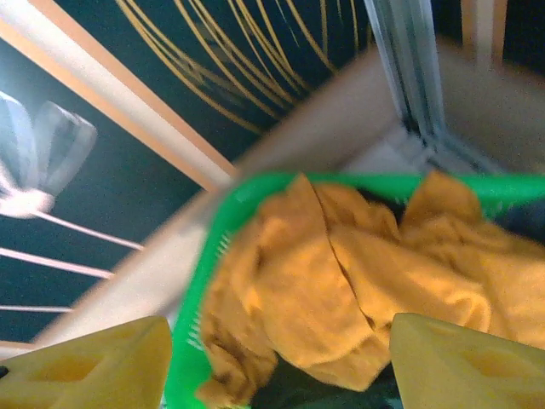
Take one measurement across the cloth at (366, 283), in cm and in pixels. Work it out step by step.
True size ≈ 14.9 cm
Opposite edges: (355, 190), (377, 374)
Size in pixels = √((377 − 355)² + (374 − 190)²) = 185 px
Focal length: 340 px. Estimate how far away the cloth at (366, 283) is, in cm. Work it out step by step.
Depth = focal length × true size / size in pixels = 340 × 14.9 / 185 = 27.4 cm
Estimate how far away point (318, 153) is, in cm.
43.5
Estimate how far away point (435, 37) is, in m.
0.34
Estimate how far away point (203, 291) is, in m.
0.36
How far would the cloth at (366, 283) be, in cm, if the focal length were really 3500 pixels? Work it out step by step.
Depth = focal length × true size / size in pixels = 3500 × 14.9 / 185 = 281.9 cm
